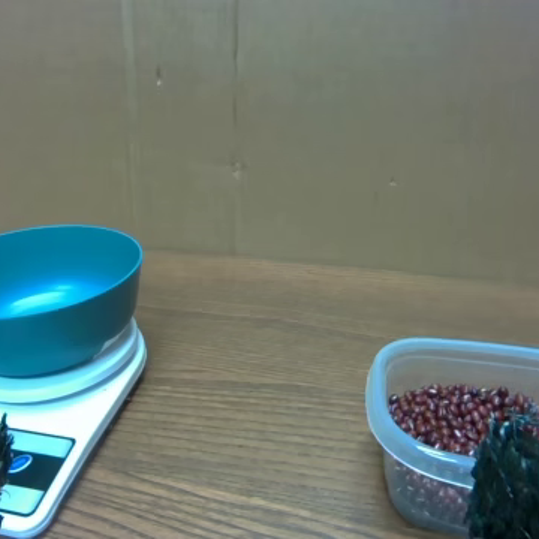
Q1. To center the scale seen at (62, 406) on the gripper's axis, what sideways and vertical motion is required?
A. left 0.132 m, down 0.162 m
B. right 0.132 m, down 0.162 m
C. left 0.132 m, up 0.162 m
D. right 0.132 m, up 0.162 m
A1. A

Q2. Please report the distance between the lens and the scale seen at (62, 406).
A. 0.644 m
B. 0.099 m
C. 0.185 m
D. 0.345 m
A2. D

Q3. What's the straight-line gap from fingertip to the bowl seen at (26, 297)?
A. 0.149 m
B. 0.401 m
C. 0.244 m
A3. B

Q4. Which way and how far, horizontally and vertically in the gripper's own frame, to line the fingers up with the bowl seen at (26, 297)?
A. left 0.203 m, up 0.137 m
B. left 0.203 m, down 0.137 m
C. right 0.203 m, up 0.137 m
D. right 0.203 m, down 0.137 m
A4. B

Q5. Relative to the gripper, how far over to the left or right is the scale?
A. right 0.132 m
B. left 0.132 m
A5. B

